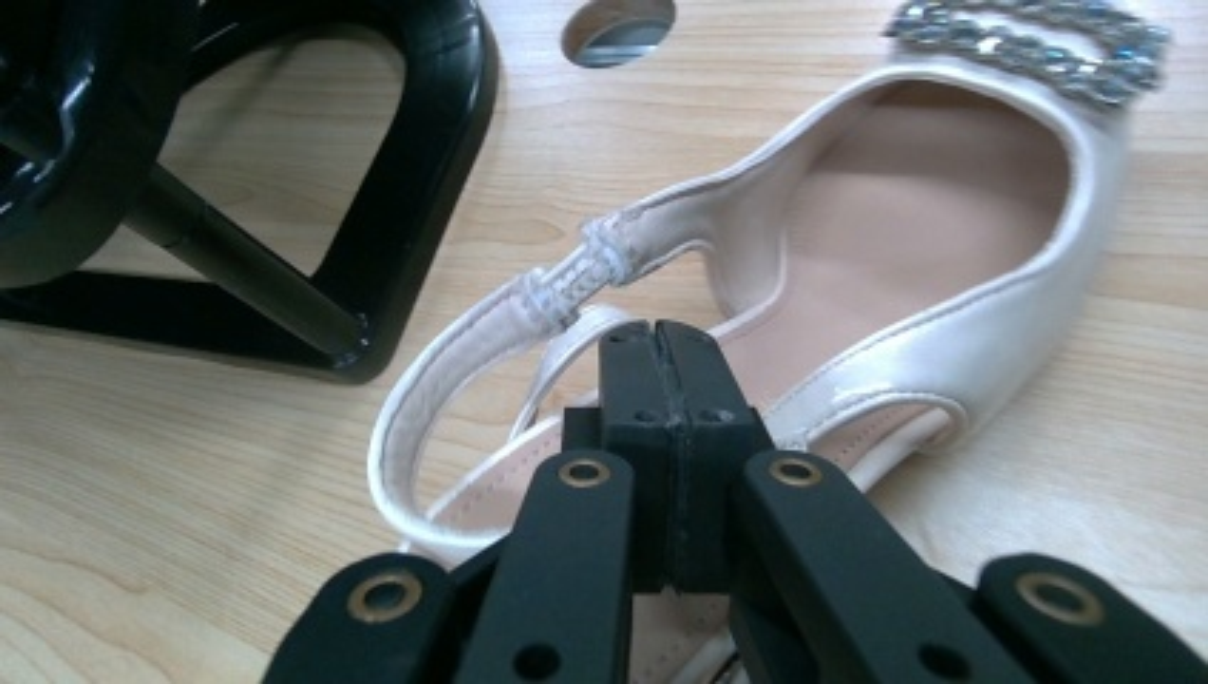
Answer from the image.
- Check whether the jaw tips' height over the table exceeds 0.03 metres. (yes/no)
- Yes.
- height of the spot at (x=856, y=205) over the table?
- 0.017 metres.
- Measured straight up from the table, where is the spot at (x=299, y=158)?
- 0.000 metres.
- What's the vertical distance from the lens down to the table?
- 0.161 metres.
